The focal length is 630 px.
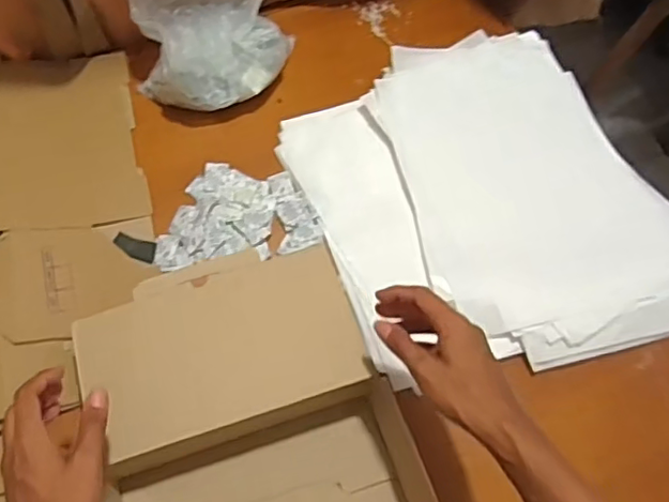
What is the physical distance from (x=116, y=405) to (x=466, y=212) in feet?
1.505

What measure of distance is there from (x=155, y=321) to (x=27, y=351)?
15.4cm

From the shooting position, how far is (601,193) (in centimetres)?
83.0

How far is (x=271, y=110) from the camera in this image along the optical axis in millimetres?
849

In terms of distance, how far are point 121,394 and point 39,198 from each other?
0.276m

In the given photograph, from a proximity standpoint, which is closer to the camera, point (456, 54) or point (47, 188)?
point (47, 188)

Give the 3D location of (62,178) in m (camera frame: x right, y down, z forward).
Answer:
(-0.347, -0.092, 0.756)

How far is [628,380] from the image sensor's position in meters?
0.768

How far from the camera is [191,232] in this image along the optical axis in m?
0.760

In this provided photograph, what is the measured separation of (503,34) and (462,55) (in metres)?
0.094

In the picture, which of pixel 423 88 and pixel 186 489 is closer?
pixel 186 489

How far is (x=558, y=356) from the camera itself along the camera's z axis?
0.759 m

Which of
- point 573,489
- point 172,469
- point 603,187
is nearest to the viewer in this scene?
point 573,489

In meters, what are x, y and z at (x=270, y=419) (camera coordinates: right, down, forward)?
(-0.071, 0.173, 0.687)

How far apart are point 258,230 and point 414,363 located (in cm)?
29.9

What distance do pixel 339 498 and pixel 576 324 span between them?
12.56 inches

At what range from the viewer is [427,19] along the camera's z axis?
3.141 feet

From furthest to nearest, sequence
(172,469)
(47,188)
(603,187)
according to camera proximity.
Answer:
(603,187) > (47,188) > (172,469)

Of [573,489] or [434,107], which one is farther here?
[434,107]

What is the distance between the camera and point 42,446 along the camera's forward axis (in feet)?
1.507

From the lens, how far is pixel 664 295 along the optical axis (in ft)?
2.593

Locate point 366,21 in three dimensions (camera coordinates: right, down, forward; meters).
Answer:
(0.047, -0.344, 0.931)

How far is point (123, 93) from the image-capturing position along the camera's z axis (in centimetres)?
83.2
